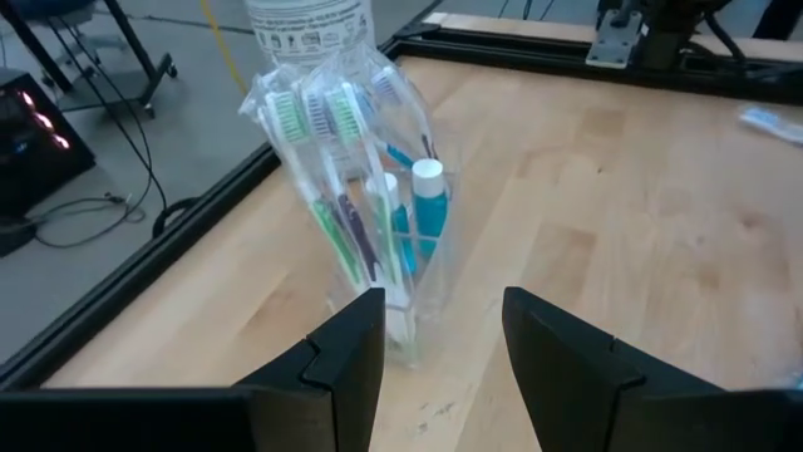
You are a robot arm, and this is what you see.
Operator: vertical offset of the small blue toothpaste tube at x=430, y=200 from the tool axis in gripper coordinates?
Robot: 0.027 meters down
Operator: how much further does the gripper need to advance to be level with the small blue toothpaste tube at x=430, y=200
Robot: 0.194 meters
